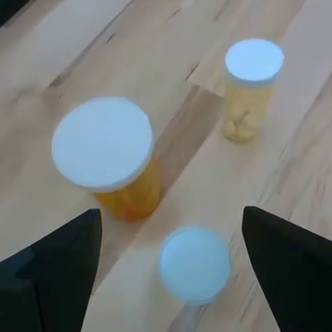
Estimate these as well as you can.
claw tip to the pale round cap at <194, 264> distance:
1.7 centimeters.
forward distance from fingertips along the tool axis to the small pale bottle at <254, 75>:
4.7 centimeters.
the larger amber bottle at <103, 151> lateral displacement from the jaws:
2.7 centimeters left.
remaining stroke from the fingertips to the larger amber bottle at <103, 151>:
2.6 centimeters.
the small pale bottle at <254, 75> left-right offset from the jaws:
4.1 centimeters right.
